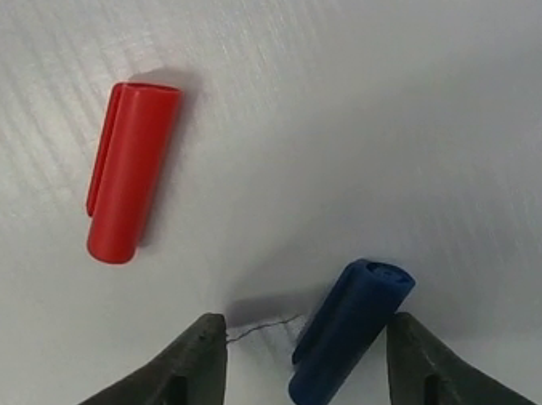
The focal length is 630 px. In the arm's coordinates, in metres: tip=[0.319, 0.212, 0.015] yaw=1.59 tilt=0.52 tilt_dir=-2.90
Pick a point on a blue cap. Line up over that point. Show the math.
Blue cap: at (347, 333)
Going straight down, the gripper lands at: (306, 326)
Error right in the image ≈ 0.010 m
Error up in the image ≈ 0.001 m
Image right, in the arm's axes = (cos(yaw), sin(yaw)) = (cos(1.59), sin(1.59)) = (-0.019, 1.000)
Image up, in the arm's axes = (-sin(yaw), cos(yaw)) = (-1.000, -0.019)
Move = error right × image right + error up × image up = 0.010 × (-0.019, 1.000) + 0.001 × (-1.000, -0.019) = (-0.001, 0.010) m
New position = tip + move = (0.319, 0.212) + (-0.001, 0.010) = (0.318, 0.222) m
Distance to move = √((-0.001)² + 0.010²) = 0.010 m
Lined up before moving (within 0.02 m)? 0.010 < 0.02, so yes
